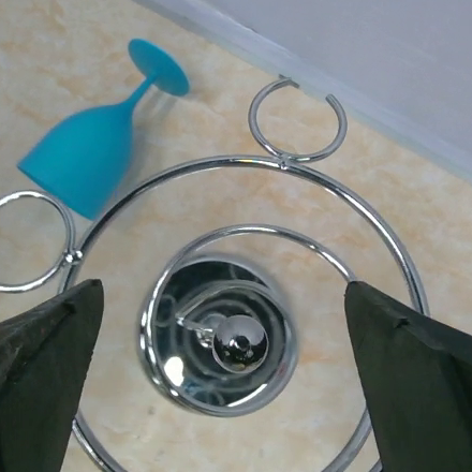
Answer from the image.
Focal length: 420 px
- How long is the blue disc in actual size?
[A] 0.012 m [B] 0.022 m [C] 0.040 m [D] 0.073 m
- [D]
